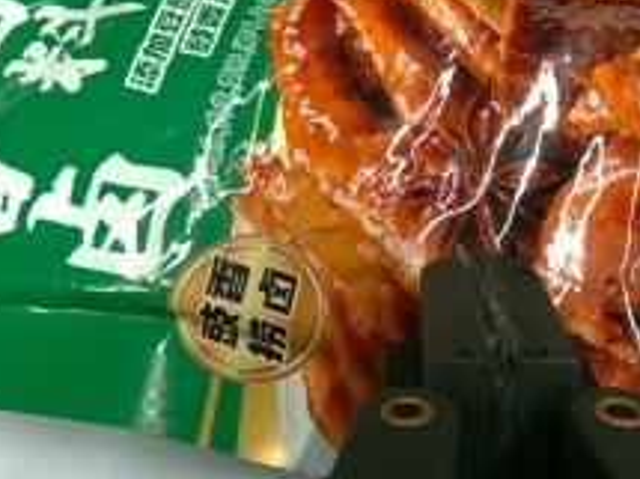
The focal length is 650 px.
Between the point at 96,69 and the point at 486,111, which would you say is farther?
the point at 96,69

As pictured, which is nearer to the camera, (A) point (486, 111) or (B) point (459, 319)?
(B) point (459, 319)

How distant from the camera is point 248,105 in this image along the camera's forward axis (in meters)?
0.121

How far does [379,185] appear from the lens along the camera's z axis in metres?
0.111

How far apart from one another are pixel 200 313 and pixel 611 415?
0.223 feet

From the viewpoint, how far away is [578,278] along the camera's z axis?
0.329ft

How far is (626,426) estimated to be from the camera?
61mm

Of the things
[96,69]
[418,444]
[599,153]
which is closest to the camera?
[418,444]

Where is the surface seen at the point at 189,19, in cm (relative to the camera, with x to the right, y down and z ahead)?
(-2.5, -4.3, 13.4)

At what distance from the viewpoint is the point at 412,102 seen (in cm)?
11.6

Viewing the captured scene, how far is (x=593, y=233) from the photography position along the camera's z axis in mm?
102

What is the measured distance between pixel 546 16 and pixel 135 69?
7.9 centimetres

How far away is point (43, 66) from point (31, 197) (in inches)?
1.16

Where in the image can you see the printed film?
(233, 135)

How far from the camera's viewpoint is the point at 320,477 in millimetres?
100

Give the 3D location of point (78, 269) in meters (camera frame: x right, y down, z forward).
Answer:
(-0.040, 0.005, 0.116)

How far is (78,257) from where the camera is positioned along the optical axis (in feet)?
0.382
